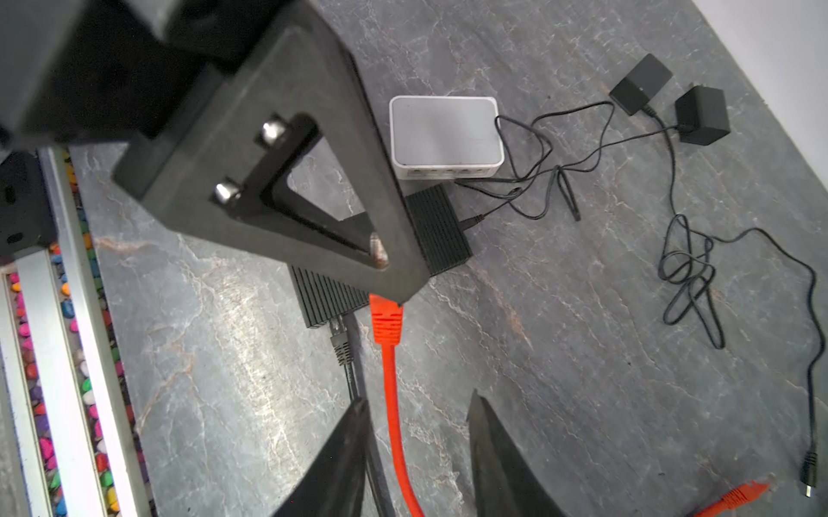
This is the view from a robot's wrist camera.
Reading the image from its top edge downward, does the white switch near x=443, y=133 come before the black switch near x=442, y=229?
yes
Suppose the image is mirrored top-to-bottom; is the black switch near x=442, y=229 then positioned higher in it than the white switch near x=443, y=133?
yes
